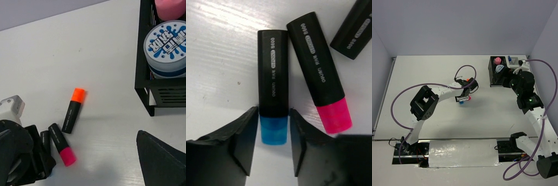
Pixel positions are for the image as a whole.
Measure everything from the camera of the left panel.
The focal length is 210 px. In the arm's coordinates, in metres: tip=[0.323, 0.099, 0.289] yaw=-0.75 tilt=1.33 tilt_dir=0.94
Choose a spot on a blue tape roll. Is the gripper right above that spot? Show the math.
Blue tape roll: pixel (172, 41)
Going straight down, the gripper lands at: (152, 177)
Gap right in the picture ≈ 0.074 m
Gap up in the picture ≈ 0.136 m
Picture right, in the arm's axes = (cos(yaw), sin(yaw)) = (cos(-0.75), sin(-0.75)) = (0.732, -0.682)
Picture up, in the arm's axes = (-sin(yaw), cos(yaw)) = (0.682, 0.732)
Move = gap right × picture right + gap up × picture up = 0.074 × (0.732, -0.682) + 0.136 × (0.682, 0.732) = (0.147, 0.049) m
Target = tip + move = (0.323, 0.099) + (0.147, 0.049) = (0.470, 0.148) m
Distance to move = √(0.147² + 0.049²) = 0.155 m
Lined up (within 0.02 m)? 0.155 ≥ 0.02, so no
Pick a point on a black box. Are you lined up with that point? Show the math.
Black box: pixel (176, 95)
Going straight down, the gripper lands at: (152, 177)
Gap right in the picture ≈ 0.065 m
Gap up in the picture ≈ 0.106 m
Picture right, in the arm's axes = (cos(yaw), sin(yaw)) = (cos(-0.75), sin(-0.75)) = (0.732, -0.682)
Picture up, in the arm's axes = (-sin(yaw), cos(yaw)) = (0.682, 0.732)
Move = gap right × picture right + gap up × picture up = 0.065 × (0.732, -0.682) + 0.106 × (0.682, 0.732) = (0.120, 0.033) m
Target = tip + move = (0.323, 0.099) + (0.120, 0.033) = (0.443, 0.132) m
Distance to move = √(0.120² + 0.033²) = 0.124 m
Lined up (within 0.02 m)? 0.124 ≥ 0.02, so no
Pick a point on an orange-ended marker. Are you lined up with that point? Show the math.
Orange-ended marker: pixel (74, 110)
Going straight down, the gripper lands at: (152, 177)
Gap right in the picture ≈ -0.146 m
Gap up in the picture ≈ 0.148 m
Picture right, in the arm's axes = (cos(yaw), sin(yaw)) = (cos(-0.75), sin(-0.75)) = (0.732, -0.682)
Picture up, in the arm's axes = (-sin(yaw), cos(yaw)) = (0.682, 0.732)
Move = gap right × picture right + gap up × picture up = -0.146 × (0.732, -0.682) + 0.148 × (0.682, 0.732) = (-0.006, 0.208) m
Target = tip + move = (0.323, 0.099) + (-0.006, 0.208) = (0.317, 0.307) m
Distance to move = √((-0.006)² + 0.208²) = 0.208 m
Lined up (within 0.02 m)? 0.208 ≥ 0.02, so no
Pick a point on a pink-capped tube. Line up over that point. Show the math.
Pink-capped tube: pixel (60, 140)
Going straight down, the gripper lands at: (152, 177)
Gap right in the picture ≈ -0.178 m
Gap up in the picture ≈ 0.084 m
Picture right, in the arm's axes = (cos(yaw), sin(yaw)) = (cos(-0.75), sin(-0.75)) = (0.732, -0.682)
Picture up, in the arm's axes = (-sin(yaw), cos(yaw)) = (0.682, 0.732)
Move = gap right × picture right + gap up × picture up = -0.178 × (0.732, -0.682) + 0.084 × (0.682, 0.732) = (-0.073, 0.183) m
Target = tip + move = (0.323, 0.099) + (-0.073, 0.183) = (0.250, 0.282) m
Distance to move = √((-0.073)² + 0.183²) = 0.197 m
Lined up before the move (within 0.02 m)? 0.197 ≥ 0.02, so no
